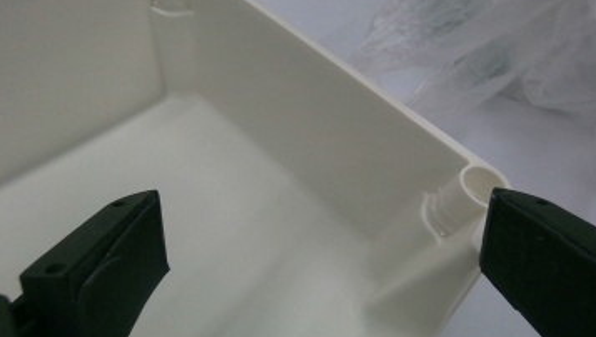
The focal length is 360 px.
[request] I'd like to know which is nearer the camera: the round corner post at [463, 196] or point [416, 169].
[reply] The closer one is the round corner post at [463, 196].
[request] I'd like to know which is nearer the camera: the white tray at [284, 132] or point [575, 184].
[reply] The closer one is the white tray at [284, 132].
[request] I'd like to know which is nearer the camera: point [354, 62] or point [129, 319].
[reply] The closer one is point [129, 319].
